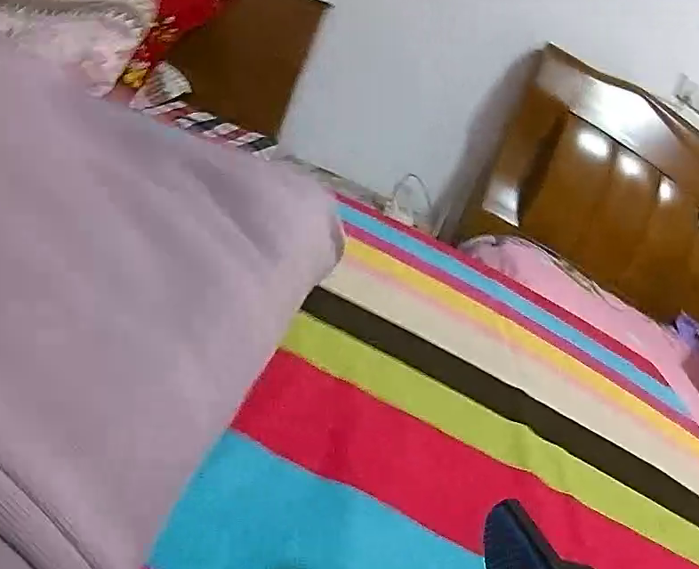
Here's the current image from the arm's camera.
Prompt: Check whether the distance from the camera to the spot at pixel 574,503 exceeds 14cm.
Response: yes

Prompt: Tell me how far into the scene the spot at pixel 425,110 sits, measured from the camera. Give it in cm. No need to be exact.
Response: 154cm

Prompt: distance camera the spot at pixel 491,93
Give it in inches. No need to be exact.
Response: 59in

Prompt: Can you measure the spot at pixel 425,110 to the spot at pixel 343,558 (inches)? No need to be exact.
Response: 60in

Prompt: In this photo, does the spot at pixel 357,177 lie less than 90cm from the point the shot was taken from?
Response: no

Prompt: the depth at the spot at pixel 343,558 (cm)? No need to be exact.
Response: 14cm

